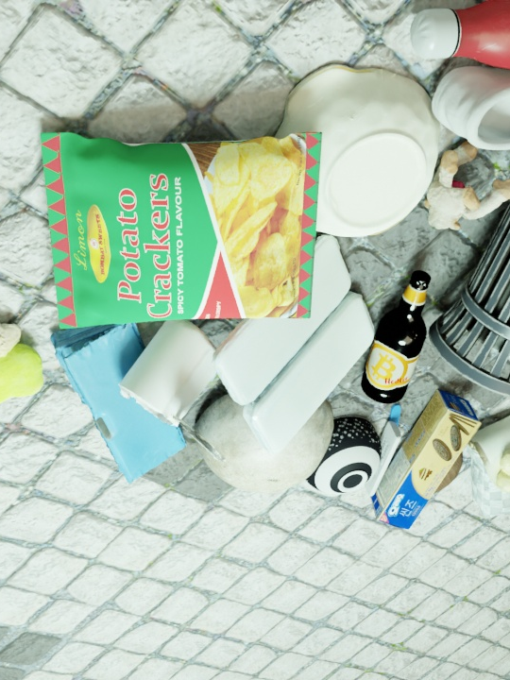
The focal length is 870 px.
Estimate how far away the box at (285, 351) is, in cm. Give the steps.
Edge pixels: (349, 271), (231, 398)
Real size across the view ≈ 19.5 cm
Size in the image = √((349 − 231)² + (398 − 271)²) = 173 px
Depth = focal length × real size ÷ size in the image = 870 × 19.5 ÷ 173 = 98.1 cm
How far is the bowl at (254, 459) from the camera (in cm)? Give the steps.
Edge pixels: (196, 429), (333, 429)
Real size across the view ≈ 17.0 cm
Size in the image = 333 − 196 = 137 px
Depth = focal length × real size ÷ size in the image = 870 × 17.0 ÷ 137 = 108.0 cm
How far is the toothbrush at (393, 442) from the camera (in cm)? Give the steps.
Edge pixels: (397, 403), (386, 469)
Real size across the view ≈ 9.6 cm
Size in the image = √((397 − 386)² + (469 − 403)²) = 67 px
Depth = focal length × real size ÷ size in the image = 870 × 9.6 ÷ 67 = 124.7 cm
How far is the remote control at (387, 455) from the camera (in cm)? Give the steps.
Edge pixels: (392, 421), (372, 496)
Real size across the view ≈ 11.0 cm
Size in the image = √((392 − 372)² + (496 − 421)²) = 78 px
Depth = focal length × real size ÷ size in the image = 870 × 11.0 ÷ 78 = 122.7 cm
